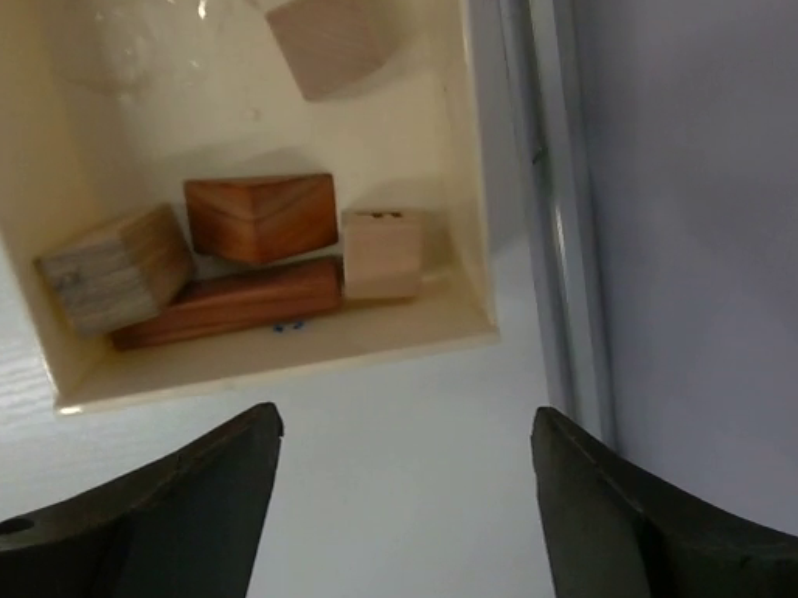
Looking at this photo directly, which side of the picture is the light-wood box at x=87, y=120 on, right or left?
Answer:
left
Would the tan block at x=114, y=277 appear on the left or right if this photo were shown mirrored?
Answer:
right
